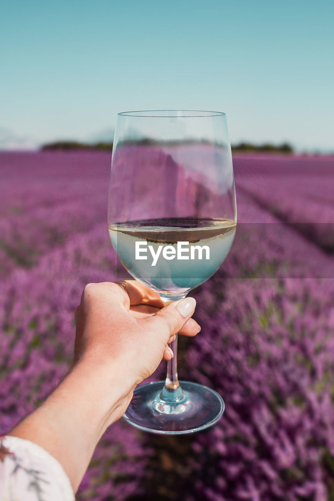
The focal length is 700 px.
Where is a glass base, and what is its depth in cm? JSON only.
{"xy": [173, 411], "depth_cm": 51.1}
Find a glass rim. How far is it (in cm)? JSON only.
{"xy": [169, 114], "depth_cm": 45.1}
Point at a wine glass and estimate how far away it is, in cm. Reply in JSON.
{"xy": [173, 235], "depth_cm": 45.5}
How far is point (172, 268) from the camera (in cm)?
45.1
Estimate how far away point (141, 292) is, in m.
0.562
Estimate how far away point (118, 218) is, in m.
0.472
